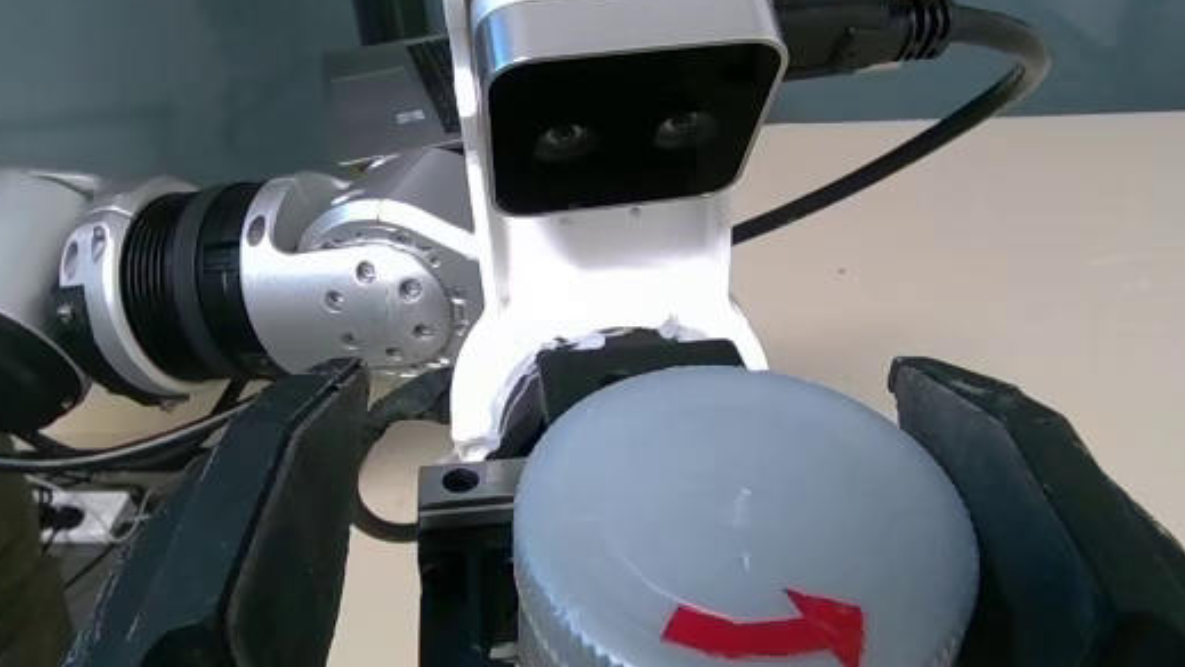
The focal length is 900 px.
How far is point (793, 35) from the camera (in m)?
0.16
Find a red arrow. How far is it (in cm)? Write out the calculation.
Position in the image: (763, 633)
Endpoints: (676, 609), (863, 642)
Size in the image = √((863 - 676)² + (642 - 609)²) = 190 px
True size ≈ 1.9 cm
Depth = focal length × true size / size in the image = 900 × 1.9 / 190 = 9.0 cm
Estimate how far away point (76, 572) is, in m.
1.19
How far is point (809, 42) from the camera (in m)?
0.17
